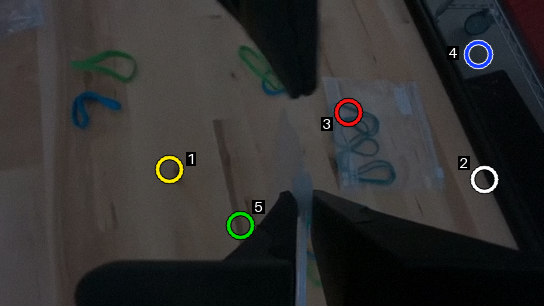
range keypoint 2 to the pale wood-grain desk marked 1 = 0.424 m
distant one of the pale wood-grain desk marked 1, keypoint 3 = keypoint 3
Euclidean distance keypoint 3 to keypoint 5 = 0.207 m
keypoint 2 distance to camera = 0.389 m
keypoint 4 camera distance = 1.490 m
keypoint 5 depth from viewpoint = 0.302 m
